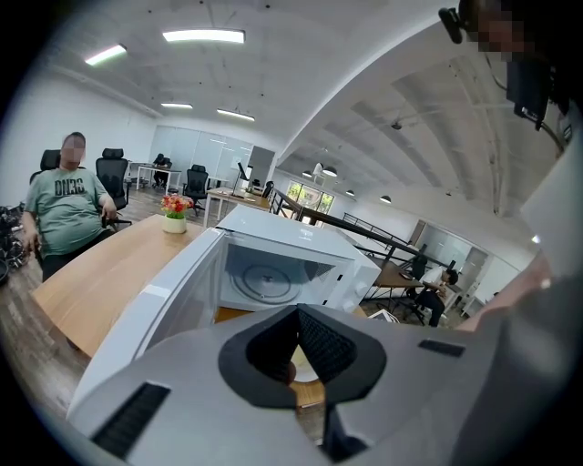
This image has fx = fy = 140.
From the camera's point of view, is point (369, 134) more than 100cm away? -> Yes.
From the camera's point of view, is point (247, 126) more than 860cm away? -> No.
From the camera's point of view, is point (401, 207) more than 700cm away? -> No.
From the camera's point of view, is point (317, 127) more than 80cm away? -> Yes.
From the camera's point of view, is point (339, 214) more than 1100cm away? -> No.
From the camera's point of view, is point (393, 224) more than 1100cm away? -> No.
